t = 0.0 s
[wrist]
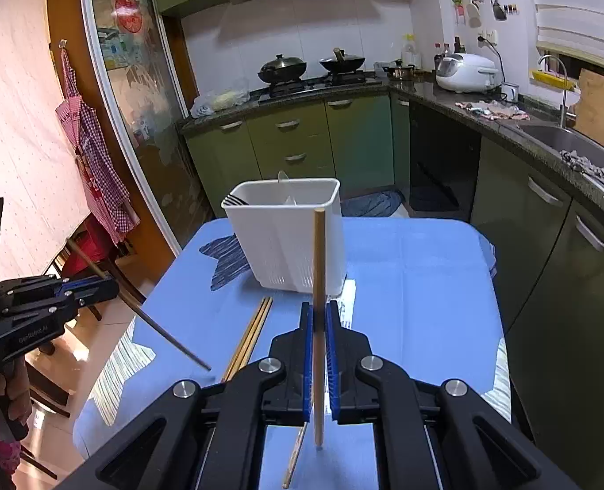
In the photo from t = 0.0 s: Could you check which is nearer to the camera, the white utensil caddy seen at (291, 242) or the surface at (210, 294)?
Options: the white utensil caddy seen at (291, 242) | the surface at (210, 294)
the white utensil caddy seen at (291, 242)
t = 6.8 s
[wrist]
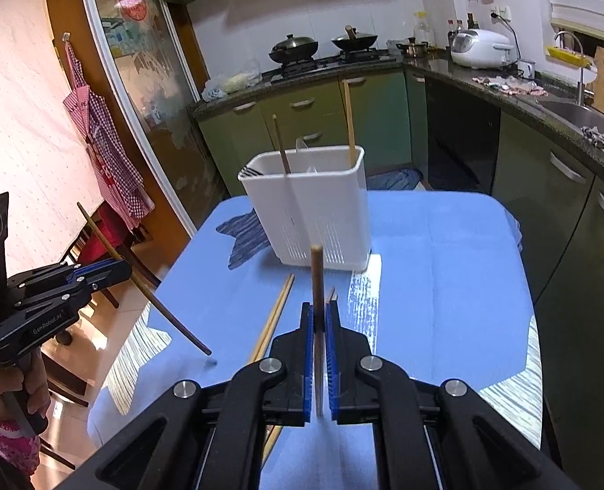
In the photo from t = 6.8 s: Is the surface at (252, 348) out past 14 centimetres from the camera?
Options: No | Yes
Yes
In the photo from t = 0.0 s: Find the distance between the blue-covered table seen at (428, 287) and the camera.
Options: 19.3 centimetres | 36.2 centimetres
36.2 centimetres
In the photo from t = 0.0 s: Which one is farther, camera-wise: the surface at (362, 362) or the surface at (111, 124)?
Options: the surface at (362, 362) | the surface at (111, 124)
the surface at (111, 124)
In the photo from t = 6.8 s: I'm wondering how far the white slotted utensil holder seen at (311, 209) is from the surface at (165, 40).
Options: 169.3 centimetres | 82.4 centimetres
169.3 centimetres
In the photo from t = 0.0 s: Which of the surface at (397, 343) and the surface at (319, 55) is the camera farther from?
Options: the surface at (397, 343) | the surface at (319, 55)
the surface at (319, 55)
